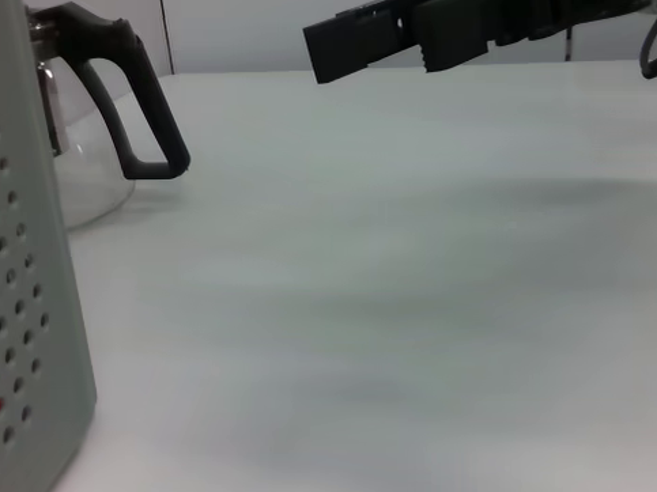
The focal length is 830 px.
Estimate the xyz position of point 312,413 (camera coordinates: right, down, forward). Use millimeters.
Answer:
(-6, 61, 300)

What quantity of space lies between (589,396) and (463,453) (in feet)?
0.183

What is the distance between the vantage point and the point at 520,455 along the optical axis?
27.1 centimetres

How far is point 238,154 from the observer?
580 millimetres

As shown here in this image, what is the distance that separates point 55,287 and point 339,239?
199 millimetres

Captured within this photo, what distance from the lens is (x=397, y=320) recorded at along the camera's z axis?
35.6cm

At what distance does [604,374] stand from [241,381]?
0.447 feet

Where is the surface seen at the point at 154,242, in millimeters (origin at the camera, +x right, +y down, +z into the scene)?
(-96, -2, 453)

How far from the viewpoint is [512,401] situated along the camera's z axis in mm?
298

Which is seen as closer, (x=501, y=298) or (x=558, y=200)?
(x=501, y=298)

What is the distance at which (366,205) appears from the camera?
0.475m

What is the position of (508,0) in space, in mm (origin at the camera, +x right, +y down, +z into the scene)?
(54, -74, 254)

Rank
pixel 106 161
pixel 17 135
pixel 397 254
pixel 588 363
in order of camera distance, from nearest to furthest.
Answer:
pixel 17 135, pixel 588 363, pixel 397 254, pixel 106 161

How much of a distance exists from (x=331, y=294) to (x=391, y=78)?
1.324 feet

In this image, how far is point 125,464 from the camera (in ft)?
0.924

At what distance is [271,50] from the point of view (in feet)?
2.744

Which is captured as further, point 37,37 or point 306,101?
point 306,101

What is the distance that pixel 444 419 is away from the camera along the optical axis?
0.291 m

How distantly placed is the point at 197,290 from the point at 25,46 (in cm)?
17.3

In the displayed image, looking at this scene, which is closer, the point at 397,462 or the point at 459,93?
the point at 397,462

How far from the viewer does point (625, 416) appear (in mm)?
286

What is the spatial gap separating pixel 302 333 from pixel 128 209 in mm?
194

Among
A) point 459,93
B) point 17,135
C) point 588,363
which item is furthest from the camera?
point 459,93
